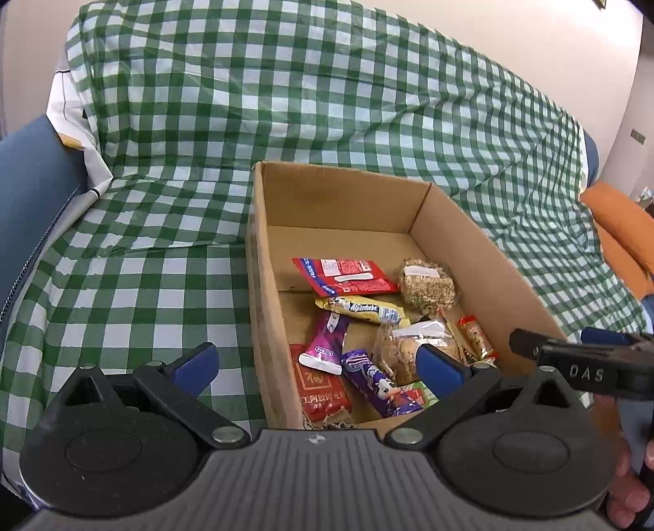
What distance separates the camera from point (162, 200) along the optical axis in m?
0.464

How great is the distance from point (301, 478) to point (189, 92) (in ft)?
1.965

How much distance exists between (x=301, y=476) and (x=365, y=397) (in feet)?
0.762

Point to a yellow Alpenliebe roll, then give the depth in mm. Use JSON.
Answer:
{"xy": [364, 309], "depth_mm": 324}

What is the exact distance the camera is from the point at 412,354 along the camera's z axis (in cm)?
26.1

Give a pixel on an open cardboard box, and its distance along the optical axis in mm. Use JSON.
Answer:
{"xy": [327, 192], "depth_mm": 423}

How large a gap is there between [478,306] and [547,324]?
0.361ft

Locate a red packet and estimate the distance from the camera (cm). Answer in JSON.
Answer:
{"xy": [346, 276], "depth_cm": 35.1}

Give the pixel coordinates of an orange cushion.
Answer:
(621,229)

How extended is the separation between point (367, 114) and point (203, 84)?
350mm

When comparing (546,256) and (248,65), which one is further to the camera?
(546,256)

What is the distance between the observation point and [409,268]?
0.383 m

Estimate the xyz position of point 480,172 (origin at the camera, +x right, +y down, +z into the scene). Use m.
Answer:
(0.396, -0.248, 0.646)

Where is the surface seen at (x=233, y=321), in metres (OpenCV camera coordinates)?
(-0.100, 0.056, 0.340)

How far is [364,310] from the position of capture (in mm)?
324

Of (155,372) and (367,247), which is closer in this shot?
(155,372)

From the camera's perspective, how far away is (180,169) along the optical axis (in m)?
0.546

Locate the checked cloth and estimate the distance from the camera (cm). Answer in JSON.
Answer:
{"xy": [286, 82], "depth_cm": 53.1}

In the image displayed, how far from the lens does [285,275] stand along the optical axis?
37.2 centimetres

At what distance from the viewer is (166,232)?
41.9 centimetres

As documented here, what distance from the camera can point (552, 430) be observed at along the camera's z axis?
49mm
